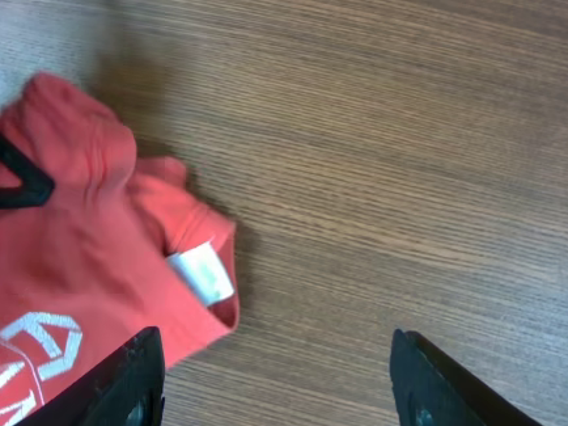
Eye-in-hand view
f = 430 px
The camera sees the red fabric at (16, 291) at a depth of 21.6 cm.
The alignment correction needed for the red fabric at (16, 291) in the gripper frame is 13.9 cm to the left and 6.4 cm down.
